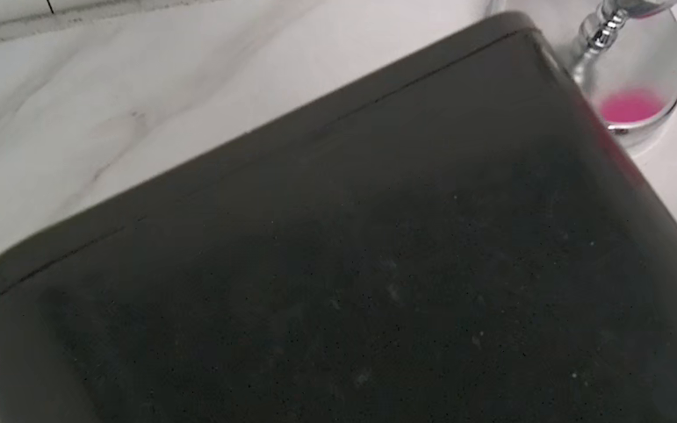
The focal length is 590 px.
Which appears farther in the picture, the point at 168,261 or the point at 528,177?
the point at 528,177

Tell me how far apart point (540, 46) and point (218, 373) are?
0.128m

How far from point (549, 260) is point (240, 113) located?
0.840ft

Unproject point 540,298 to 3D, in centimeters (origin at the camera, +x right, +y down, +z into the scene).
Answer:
(5.2, 2.1, 14.7)

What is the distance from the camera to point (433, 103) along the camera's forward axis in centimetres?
16.2

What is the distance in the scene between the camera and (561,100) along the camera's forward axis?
17.1 centimetres

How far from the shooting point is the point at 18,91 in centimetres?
35.4

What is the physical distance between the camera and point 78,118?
35.3 cm

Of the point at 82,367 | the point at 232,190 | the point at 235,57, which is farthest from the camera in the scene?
the point at 235,57

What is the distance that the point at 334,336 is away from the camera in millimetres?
135

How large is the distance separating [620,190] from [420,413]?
0.083 m

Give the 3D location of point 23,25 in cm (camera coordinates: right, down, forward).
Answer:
(-19.1, -10.4, 38.0)

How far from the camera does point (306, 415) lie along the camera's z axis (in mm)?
128

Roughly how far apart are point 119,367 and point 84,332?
0.40 inches

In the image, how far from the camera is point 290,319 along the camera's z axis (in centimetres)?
13.5

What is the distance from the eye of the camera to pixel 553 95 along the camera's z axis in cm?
17.1

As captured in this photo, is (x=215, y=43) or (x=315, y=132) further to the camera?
(x=215, y=43)

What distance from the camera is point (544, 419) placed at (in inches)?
5.34

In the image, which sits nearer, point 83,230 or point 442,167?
point 83,230

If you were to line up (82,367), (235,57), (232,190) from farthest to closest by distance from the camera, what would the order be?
(235,57) → (232,190) → (82,367)

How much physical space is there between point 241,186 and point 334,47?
27.3 cm

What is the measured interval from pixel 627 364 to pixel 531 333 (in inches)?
1.02

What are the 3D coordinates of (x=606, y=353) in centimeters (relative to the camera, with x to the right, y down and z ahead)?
(6.8, 3.4, 14.4)
